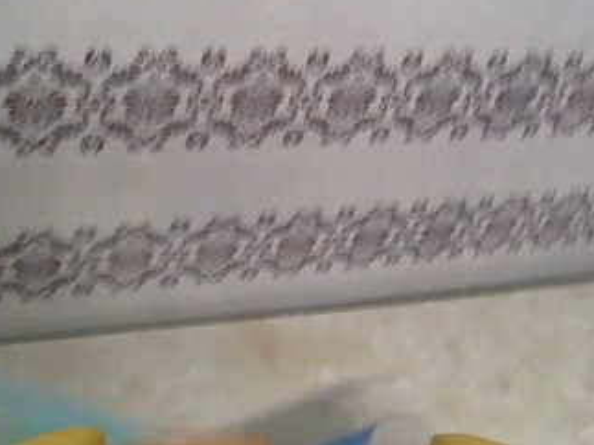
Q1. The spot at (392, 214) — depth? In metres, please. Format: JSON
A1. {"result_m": 0.533}

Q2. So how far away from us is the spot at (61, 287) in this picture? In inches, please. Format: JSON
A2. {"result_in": 18.8}

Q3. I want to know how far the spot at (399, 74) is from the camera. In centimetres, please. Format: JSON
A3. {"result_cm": 42.5}

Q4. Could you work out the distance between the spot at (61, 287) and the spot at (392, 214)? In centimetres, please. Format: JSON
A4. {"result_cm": 23.8}

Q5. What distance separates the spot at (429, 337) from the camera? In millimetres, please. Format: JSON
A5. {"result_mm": 586}

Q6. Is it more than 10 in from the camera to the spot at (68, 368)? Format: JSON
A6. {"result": true}

